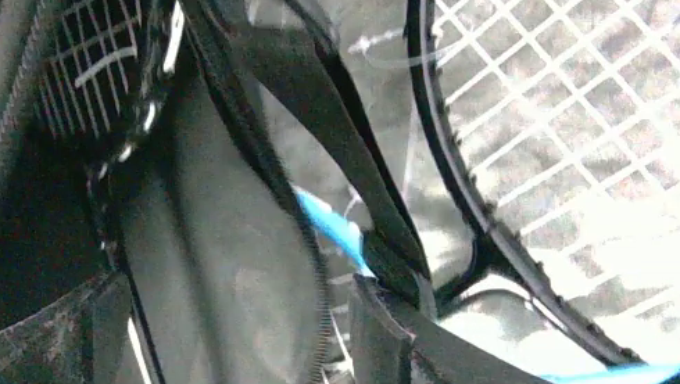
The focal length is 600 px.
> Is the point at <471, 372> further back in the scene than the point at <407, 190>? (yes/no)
No
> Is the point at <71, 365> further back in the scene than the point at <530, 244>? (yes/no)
No
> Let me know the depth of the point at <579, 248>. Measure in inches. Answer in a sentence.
That's 6.7 in.
